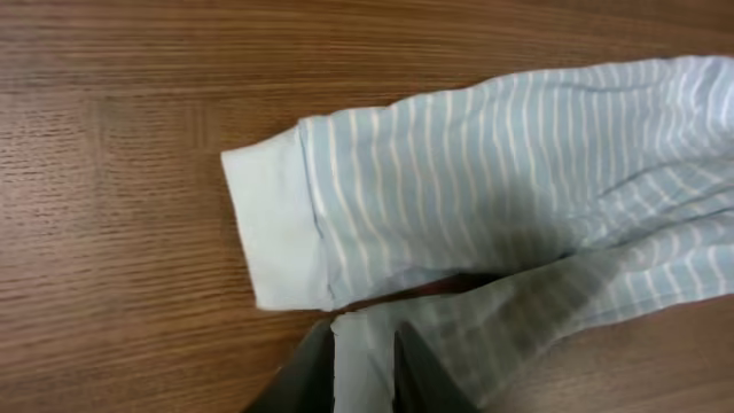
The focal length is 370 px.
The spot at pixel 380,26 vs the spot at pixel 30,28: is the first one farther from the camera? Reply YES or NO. YES
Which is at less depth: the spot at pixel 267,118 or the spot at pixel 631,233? the spot at pixel 267,118
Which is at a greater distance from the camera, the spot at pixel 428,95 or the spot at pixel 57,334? the spot at pixel 428,95
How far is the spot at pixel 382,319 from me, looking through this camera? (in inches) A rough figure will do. 7 inches
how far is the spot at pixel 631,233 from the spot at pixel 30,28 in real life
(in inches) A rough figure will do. 12 inches
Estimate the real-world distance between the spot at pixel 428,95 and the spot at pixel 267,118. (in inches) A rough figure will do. 3 inches
